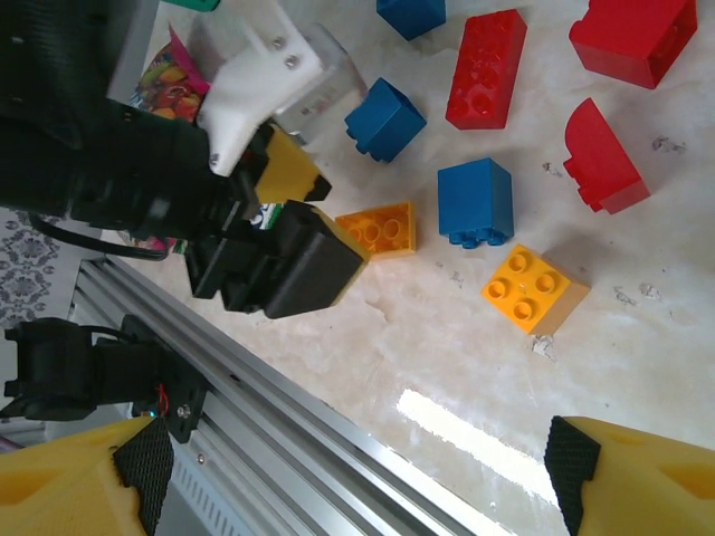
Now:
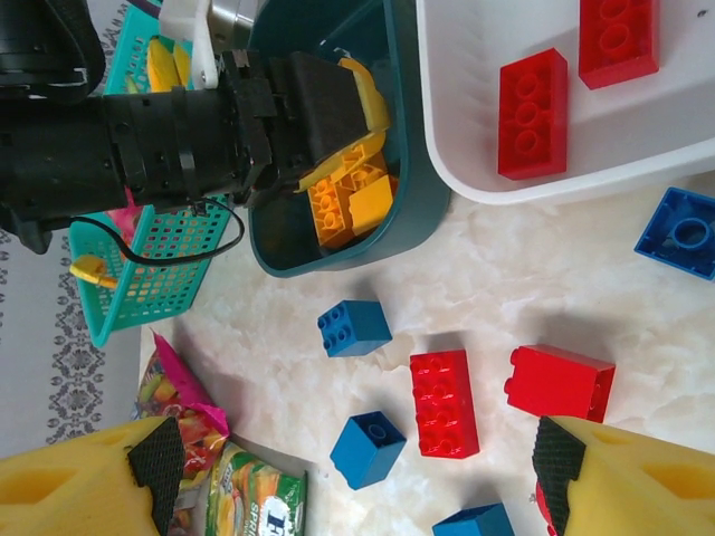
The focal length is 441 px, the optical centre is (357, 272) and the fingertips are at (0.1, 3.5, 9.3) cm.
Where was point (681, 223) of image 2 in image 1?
out of view
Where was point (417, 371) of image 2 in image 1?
[471, 28]
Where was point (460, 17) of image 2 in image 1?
out of view
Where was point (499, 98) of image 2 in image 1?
out of view
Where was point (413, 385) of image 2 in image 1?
[462, 44]
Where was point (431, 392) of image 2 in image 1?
[480, 48]
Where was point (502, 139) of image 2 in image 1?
out of view
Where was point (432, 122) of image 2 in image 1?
out of view
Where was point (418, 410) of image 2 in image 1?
[458, 68]
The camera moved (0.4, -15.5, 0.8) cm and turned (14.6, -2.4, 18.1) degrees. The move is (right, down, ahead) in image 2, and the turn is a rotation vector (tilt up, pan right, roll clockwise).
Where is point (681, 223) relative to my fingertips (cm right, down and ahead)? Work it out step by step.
In image 1: out of view, so can't triangulate
Depth by eye ≈ 18.9 cm
Right of the camera ≈ 14.1 cm
Down from the camera ≈ -2.1 cm
Offset = (right, down, depth) − fingertips = (14.1, -2.1, 18.9) − (0.1, 3.5, 9.3) = (14.0, -5.6, 9.6) cm
Between the fingers? no
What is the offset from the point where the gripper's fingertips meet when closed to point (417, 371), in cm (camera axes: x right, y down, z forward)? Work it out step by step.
In image 1: (471, 28)
Lens distortion: small
With the camera's turn undone = (471, 28) rotated by (-14.6, 2.4, -18.1) degrees = (420, 134)
Parallax in y = 134 − 371 = -237 px
Pixels from centre = 134 − 272 = -138 px
Depth = (focal length × move down − pixels from centre × move ahead) / parallax = (441 × (-15.5) − (-138) × 0.8) / (-237) = (-6835.5 − (-110.4)) / (-237) = -6725.1 / (-237) = 28.4 cm
Right of the camera = (x − centre x) × depth / focal length = (417 − 357) × 28.4 / 441 = 3.9 cm
Down from the camera = (y − centre y) × depth / focal length = (371 − 272) × 28.4 / 441 = 6.4 cm
Offset = (right, down, depth) − fingertips = (3.9, 6.4, 28.4) − (0.1, 3.5, 9.3) = (3.8, 2.9, 19.1) cm
Between the fingers? no
